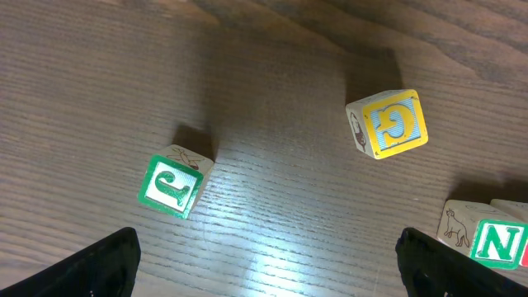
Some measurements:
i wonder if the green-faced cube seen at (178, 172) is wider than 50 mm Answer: Nope
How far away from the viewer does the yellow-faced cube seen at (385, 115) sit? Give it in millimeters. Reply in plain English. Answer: Maybe 138 mm.
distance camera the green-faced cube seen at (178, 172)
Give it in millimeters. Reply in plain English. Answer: The depth is 144 mm.
